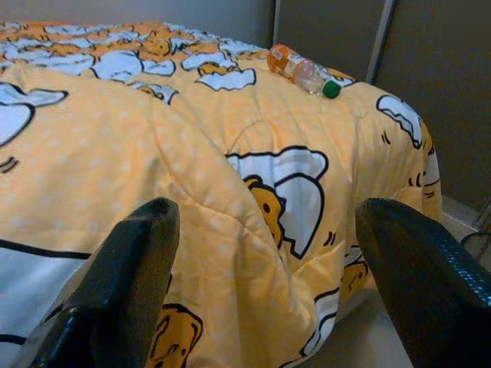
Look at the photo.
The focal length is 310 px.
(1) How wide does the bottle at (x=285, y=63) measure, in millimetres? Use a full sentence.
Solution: The width across the bottle at (x=285, y=63) works out to 58 mm.
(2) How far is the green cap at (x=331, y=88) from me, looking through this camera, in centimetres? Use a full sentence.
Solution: Measured from the camera, the green cap at (x=331, y=88) is 57.4 cm away.
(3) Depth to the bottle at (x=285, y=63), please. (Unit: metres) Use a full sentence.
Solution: The distance between the lens and the bottle at (x=285, y=63) is 0.630 m.
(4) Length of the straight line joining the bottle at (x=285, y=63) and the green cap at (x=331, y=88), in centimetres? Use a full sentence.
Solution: From the bottle at (x=285, y=63) to the green cap at (x=331, y=88) it is 11.8 cm.
